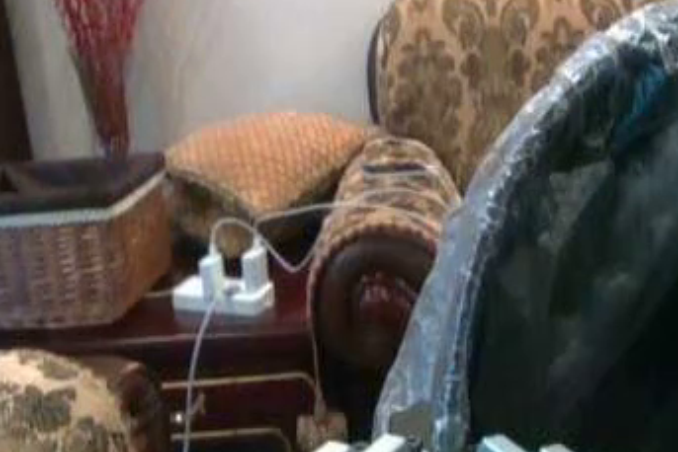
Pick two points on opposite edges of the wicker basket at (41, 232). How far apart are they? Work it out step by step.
Physical span ~ 38.3 cm
Edge pixels: (38, 162), (47, 326)
Span in the image = sqrt((47 - 38)**2 + (326 - 162)**2) = 164 px
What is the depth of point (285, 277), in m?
1.454
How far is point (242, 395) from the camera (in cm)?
136.6
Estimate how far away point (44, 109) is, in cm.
208.3
